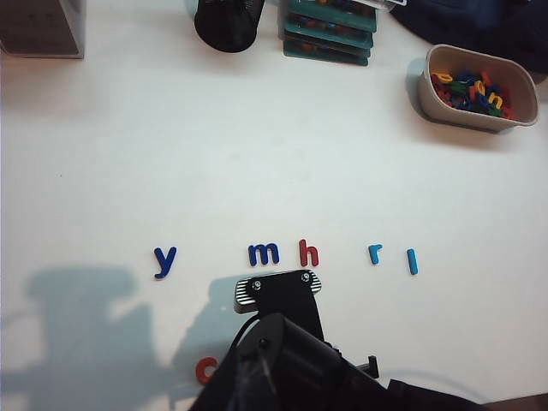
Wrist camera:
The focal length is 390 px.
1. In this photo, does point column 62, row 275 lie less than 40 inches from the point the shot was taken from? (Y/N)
Y.
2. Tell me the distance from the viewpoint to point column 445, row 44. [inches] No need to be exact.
About 22 inches.
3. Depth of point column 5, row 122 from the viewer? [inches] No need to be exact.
About 17 inches.
